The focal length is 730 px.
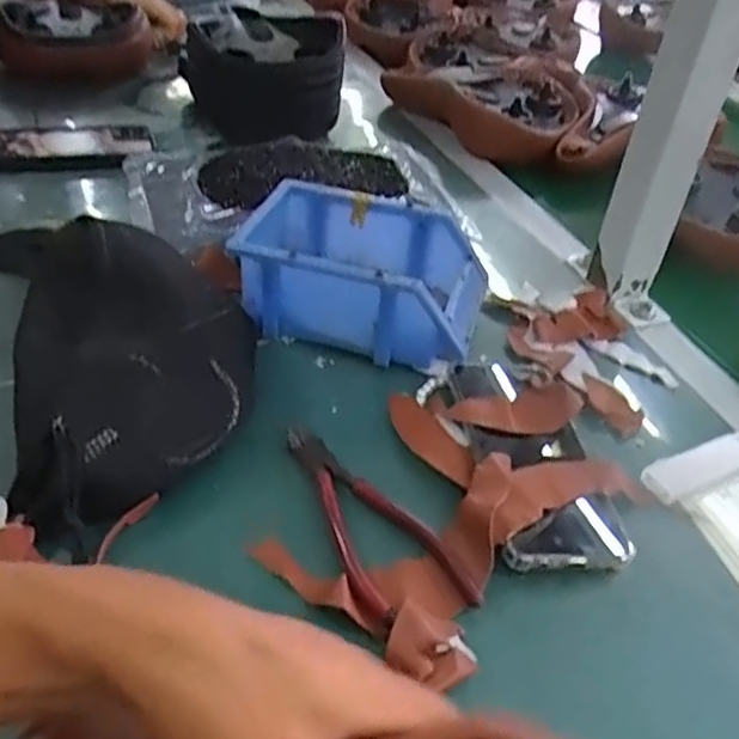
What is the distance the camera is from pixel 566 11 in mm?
1440

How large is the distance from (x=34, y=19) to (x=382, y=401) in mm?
858

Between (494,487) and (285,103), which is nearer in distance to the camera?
(494,487)

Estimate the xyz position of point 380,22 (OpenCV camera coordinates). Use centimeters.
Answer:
(2.0, -59.8, 126.4)

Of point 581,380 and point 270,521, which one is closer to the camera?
point 270,521

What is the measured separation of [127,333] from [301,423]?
12.8 centimetres

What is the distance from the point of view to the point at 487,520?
0.410 m

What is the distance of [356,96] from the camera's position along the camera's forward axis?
1173mm

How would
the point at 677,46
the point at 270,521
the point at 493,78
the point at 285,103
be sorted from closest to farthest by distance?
the point at 270,521, the point at 677,46, the point at 285,103, the point at 493,78

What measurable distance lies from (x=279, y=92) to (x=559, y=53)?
0.546 m

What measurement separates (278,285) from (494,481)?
0.215m

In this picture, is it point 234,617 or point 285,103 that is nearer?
point 234,617

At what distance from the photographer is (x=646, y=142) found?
565mm

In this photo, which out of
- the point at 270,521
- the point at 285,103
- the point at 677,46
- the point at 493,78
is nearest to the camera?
the point at 270,521

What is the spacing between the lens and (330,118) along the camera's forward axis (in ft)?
3.020

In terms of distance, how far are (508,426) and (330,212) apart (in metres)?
0.259

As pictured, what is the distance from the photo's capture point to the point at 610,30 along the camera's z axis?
142.4cm

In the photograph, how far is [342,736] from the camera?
22.0 cm

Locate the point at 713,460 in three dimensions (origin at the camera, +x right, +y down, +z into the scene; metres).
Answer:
(0.226, 0.060, 0.483)

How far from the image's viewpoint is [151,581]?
0.229m

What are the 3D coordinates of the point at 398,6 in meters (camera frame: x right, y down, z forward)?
(0.051, -0.630, 1.275)

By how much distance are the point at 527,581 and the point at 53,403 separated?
0.289 meters

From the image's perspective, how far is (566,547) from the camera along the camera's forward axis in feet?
1.359
